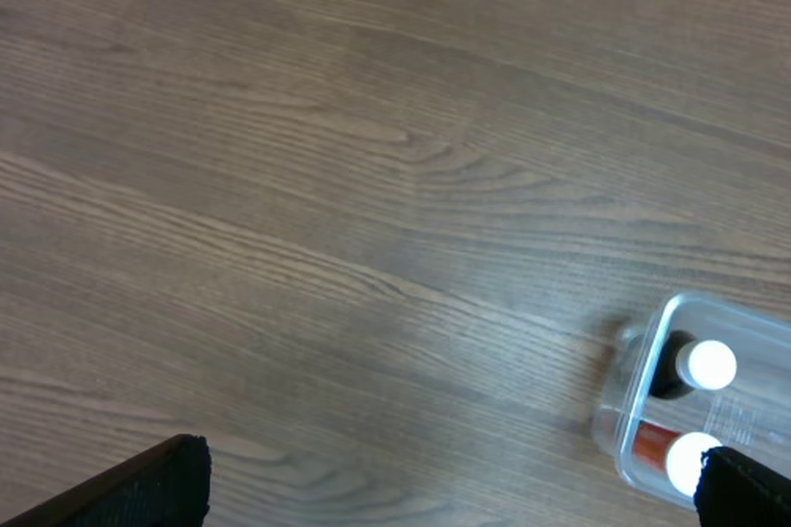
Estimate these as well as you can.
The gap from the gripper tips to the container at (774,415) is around 43 centimeters.
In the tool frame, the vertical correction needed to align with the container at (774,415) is 21 centimeters down.
